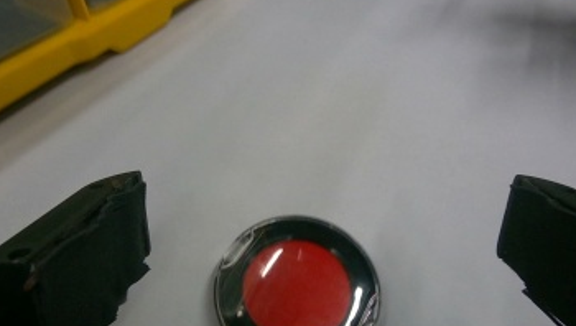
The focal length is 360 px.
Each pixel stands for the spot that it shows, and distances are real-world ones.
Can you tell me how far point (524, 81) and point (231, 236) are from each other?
0.230 m

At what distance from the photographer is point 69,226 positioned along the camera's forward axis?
0.066 meters

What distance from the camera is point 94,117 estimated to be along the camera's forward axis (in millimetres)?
200

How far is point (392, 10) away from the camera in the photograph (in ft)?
1.028

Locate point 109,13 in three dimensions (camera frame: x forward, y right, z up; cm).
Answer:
(23.1, -11.4, 9.5)

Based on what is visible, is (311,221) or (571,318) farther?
(311,221)

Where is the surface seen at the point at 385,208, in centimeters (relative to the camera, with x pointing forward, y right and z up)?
(16.9, 4.7, -2.2)

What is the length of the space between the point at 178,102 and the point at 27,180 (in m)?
0.086

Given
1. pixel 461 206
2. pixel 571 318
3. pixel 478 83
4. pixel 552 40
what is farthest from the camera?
pixel 552 40

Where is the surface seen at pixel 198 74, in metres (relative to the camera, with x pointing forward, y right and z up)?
(0.233, -0.058, 0.057)

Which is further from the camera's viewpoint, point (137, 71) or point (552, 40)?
point (552, 40)

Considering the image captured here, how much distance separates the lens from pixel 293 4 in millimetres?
311

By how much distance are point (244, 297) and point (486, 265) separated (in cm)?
10.4

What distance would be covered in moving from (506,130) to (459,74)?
0.057m

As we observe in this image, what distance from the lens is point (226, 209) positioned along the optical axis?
0.163 metres

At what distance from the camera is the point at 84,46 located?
0.217 meters

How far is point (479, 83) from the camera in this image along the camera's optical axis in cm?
24.5

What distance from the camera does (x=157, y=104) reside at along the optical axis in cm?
21.1

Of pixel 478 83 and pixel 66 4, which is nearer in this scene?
pixel 66 4

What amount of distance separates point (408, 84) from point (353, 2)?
123 mm

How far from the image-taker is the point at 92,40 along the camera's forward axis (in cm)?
22.0

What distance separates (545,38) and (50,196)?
0.366m

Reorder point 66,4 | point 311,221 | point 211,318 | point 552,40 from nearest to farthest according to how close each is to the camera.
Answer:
point 211,318
point 311,221
point 66,4
point 552,40
